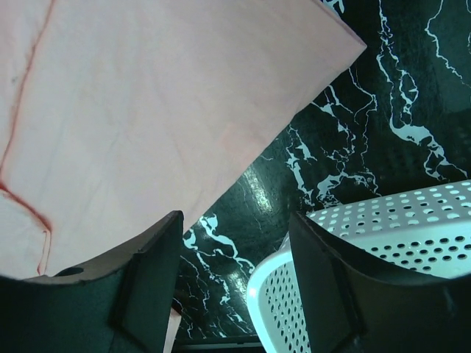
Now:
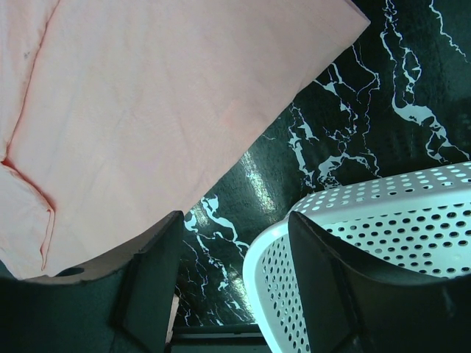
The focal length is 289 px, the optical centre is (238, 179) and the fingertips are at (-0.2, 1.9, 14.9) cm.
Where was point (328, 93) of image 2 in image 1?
[325, 114]
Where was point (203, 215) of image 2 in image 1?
[202, 233]
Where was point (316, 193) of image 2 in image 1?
[315, 211]
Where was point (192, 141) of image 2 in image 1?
[189, 162]
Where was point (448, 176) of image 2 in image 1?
[447, 197]
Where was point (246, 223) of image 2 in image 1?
[246, 241]
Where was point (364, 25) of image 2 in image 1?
[360, 50]
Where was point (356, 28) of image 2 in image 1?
[352, 52]
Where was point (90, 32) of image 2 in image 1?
[80, 56]
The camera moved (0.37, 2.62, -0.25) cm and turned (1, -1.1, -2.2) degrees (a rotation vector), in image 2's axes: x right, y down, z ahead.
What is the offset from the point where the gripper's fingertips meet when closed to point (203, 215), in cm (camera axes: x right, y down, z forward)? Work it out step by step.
Match in image 1: (202, 233)
Lens distortion: small
Corrected for the turn = (202, 233) rotated by (-1, 1.1, 2.2) degrees = (205, 237)
Disparity in y = 237 − 215 = 22 px
Pixels from centre = 237 − 179 = 58 px
Depth = (focal length × move down − pixels from centre × move ahead) ÷ disparity = (289 × 2.62 − 58 × (-0.25)) ÷ 22 = (757.18 − (-14.5)) ÷ 22 = 771.68 ÷ 22 = 35.1 cm
Right of the camera = (x − centre x) × depth ÷ focal length = (203 − 238) × 35.1 ÷ 289 = -4.3 cm
Down from the camera = (y − centre y) × depth ÷ focal length = (215 − 179) × 35.1 ÷ 289 = 4.4 cm
Offset = (right, down, depth) − fingertips = (-4.3, 4.4, 35.1) − (-0.2, 1.9, 14.9) = (-4.1, 2.5, 20.2) cm
Is that point where the fingertips would close? no
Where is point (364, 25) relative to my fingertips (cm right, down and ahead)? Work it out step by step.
Match in image 1: (360, 50)
Lens distortion: small
Corrected for the turn = (360, 50) rotated by (-1, 1.1, 2.2) degrees = (370, 60)
Disparity in y = 60 − 25 = 35 px
Pixels from centre = 60 − 179 = -119 px
Depth = (focal length × move down − pixels from centre × move ahead) ÷ disparity = (289 × 2.62 − (-119) × (-0.25)) ÷ 35 = (757.18 − 29.75) ÷ 35 = 727.43 ÷ 35 = 20.8 cm
Right of the camera ≈ 9.2 cm
Down from the camera ≈ -11.2 cm
Offset = (right, down, depth) − fingertips = (9.2, -11.2, 20.8) − (-0.2, 1.9, 14.9) = (9.4, -13.1, 5.9) cm
Is that point where the fingertips would close? no
